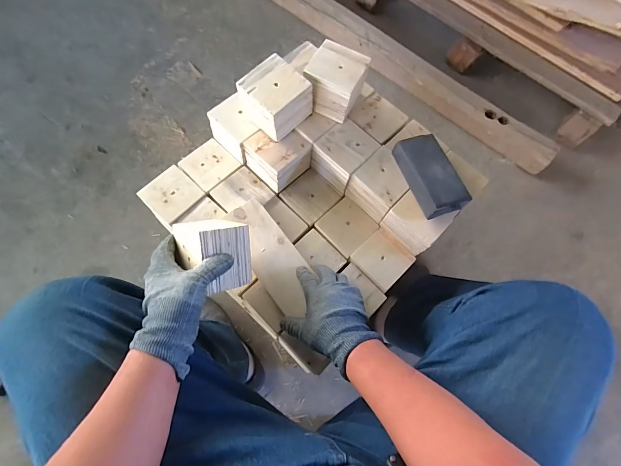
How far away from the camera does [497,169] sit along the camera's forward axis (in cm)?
101.6

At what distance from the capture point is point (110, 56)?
3.739ft

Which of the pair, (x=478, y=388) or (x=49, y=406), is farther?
(x=478, y=388)

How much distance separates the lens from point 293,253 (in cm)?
57.0

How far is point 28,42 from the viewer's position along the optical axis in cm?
115.8

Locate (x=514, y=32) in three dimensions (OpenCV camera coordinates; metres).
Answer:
(0.648, -0.637, 1.027)

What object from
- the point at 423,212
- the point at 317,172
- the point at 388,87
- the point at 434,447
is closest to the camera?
the point at 434,447

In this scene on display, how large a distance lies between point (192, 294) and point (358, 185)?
13.36 inches

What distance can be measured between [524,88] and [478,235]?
57.3 cm

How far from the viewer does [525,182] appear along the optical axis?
998 mm

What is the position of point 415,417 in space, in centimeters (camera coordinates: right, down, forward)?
(11.1, 19.5, 34.3)

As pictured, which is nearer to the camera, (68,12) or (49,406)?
(49,406)

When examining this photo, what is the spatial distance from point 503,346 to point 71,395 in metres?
0.503

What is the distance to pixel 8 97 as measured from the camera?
1030 millimetres

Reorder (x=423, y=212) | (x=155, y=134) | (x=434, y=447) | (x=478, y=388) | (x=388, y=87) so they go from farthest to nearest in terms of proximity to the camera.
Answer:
(x=388, y=87)
(x=155, y=134)
(x=423, y=212)
(x=478, y=388)
(x=434, y=447)

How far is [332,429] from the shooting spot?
442mm

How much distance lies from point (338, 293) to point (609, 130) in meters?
1.143

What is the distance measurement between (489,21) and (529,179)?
0.529m

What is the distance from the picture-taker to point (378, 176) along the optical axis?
57.8 centimetres

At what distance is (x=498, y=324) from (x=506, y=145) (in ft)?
2.707

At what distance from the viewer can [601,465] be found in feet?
2.573

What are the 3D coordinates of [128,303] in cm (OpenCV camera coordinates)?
(-24.3, 9.4, 43.2)

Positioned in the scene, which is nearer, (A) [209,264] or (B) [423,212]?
(A) [209,264]
